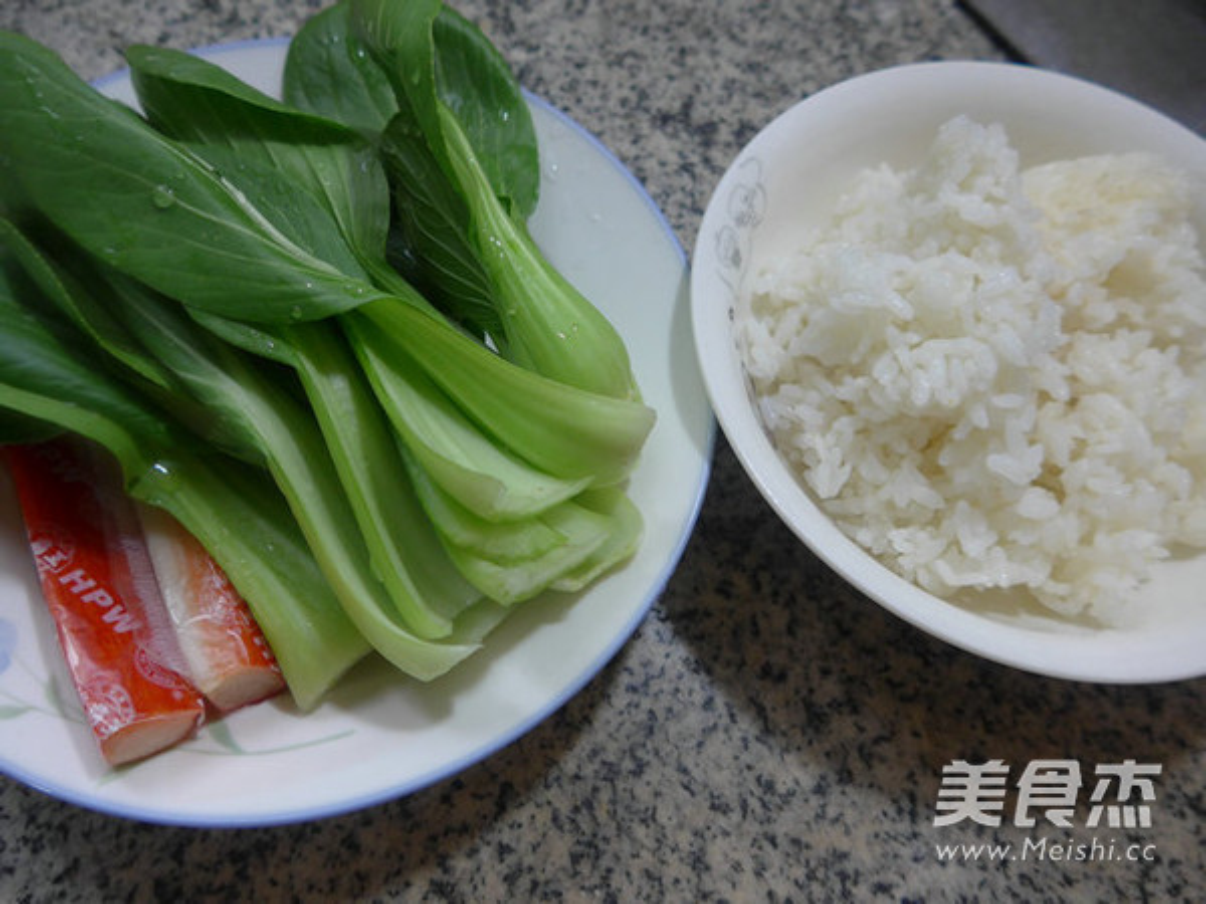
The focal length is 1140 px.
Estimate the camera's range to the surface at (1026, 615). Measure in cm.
28 cm
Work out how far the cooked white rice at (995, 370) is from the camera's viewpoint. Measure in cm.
26 cm
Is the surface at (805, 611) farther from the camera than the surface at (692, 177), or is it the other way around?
the surface at (692, 177)
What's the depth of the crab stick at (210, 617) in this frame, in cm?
26 cm
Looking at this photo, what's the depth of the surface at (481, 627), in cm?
26 cm
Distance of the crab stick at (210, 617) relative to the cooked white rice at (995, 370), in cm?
19 cm
